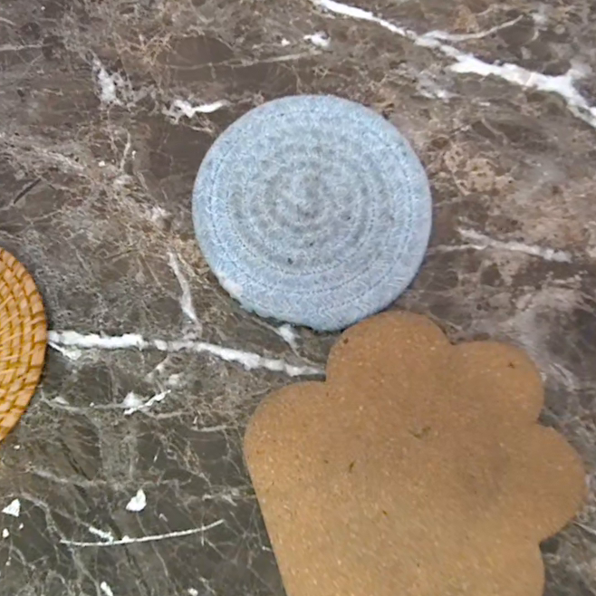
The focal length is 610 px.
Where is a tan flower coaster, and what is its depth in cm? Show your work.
Position in the image: (412, 477)
Opposite edges: (266, 528), (563, 437)
Size in pixels = sqrt((563 - 266)^2 + (528 - 437)^2) = 311 px
True size ≈ 11.7 cm
Depth = focal length * true size / size in pixels = 610 * 11.7 / 311 = 22.9 cm
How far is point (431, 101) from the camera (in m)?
0.290
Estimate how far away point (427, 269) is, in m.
0.265
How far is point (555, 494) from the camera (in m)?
0.226
